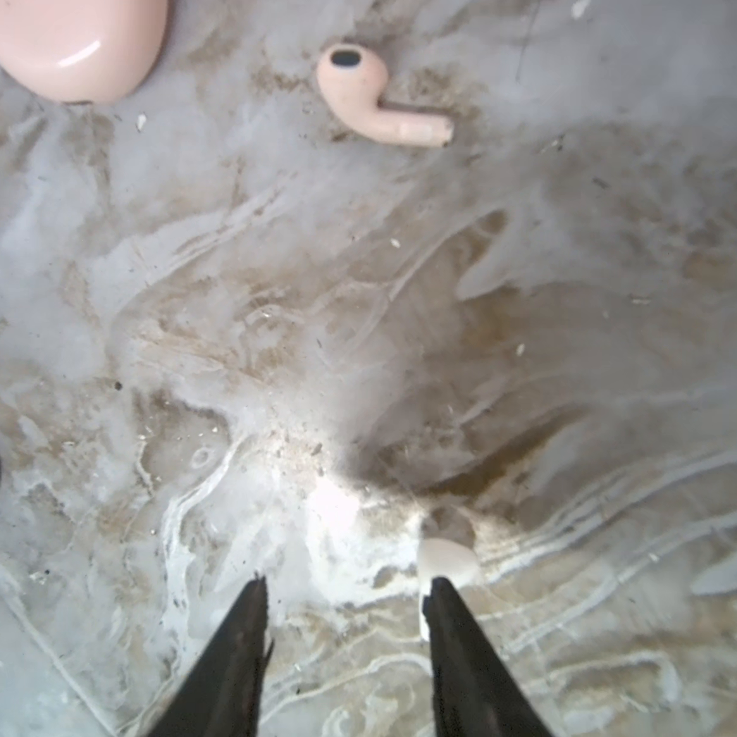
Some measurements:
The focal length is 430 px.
**Would a 5 cm advance of the TCP along its approach vector fall short of the white earbud at (x=448, y=558)?**
Nope.

**from the fingertips, is the closed pink case at (x=66, y=37) under 30 cm away**
Yep.

**Is the gripper currently to the right of the white earbud at (x=448, y=558), so that it must move left?**
Nope.

